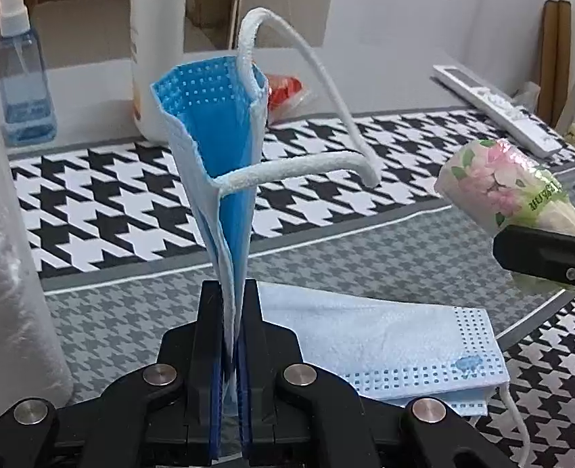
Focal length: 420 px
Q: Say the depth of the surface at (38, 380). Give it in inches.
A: 4.9 in
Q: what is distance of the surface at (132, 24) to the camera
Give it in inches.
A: 9.3 in
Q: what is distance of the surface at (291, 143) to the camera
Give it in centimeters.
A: 32.3 cm
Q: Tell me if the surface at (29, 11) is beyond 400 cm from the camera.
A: No
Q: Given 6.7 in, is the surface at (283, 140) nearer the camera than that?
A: No
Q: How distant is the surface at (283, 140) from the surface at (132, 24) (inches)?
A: 5.7 in
